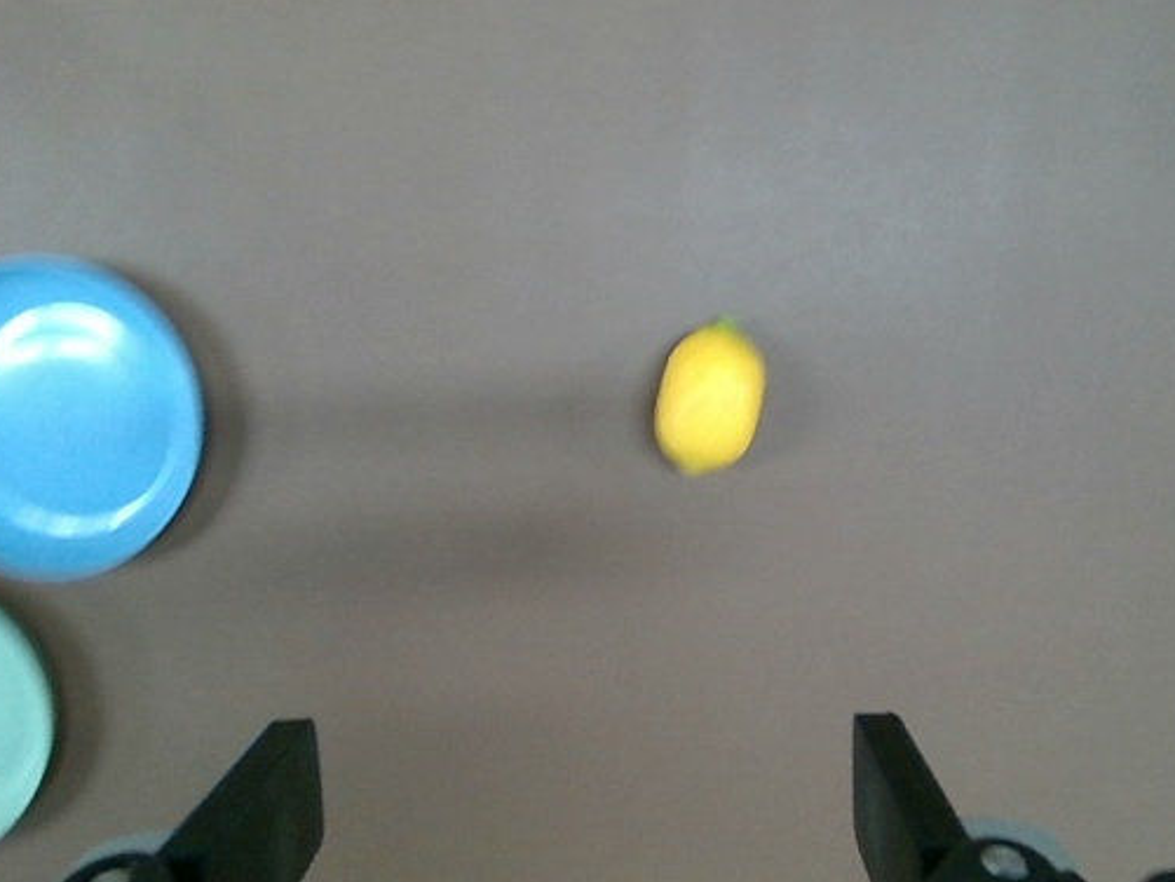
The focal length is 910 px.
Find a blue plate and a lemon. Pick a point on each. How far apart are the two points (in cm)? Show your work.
Blue plate: at (45, 383), depth ≈ 57.7 cm
Lemon: at (707, 411), depth ≈ 50.9 cm
Difference across the image ≈ 42.0 cm
Depth difference = 57.7 - 50.9 = 6.8 cm
Total distance = √(difference across the image² + depth difference²) = √(42.0² + 6.8²) = 42.5 cm
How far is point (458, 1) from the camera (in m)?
0.554
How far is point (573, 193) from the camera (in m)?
0.564
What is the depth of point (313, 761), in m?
0.148
